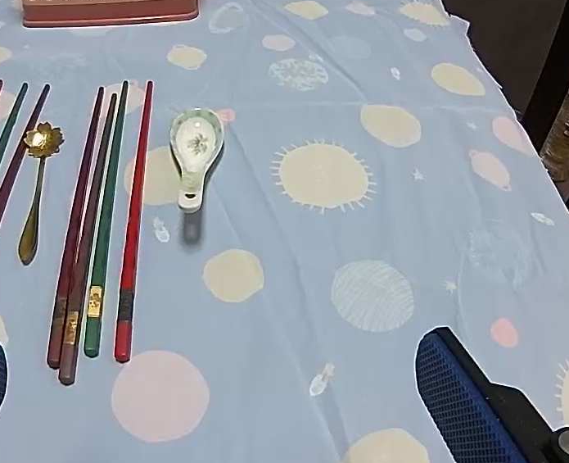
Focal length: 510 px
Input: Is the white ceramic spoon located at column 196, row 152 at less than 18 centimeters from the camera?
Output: no
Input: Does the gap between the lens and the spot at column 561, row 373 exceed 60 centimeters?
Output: no
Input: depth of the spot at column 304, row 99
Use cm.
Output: Approximately 39.6 centimeters.
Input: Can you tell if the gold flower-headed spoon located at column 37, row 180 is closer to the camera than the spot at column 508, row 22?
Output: yes
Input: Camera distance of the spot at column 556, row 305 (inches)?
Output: 11.5 inches or so.
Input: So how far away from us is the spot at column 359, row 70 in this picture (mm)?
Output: About 435 millimeters.
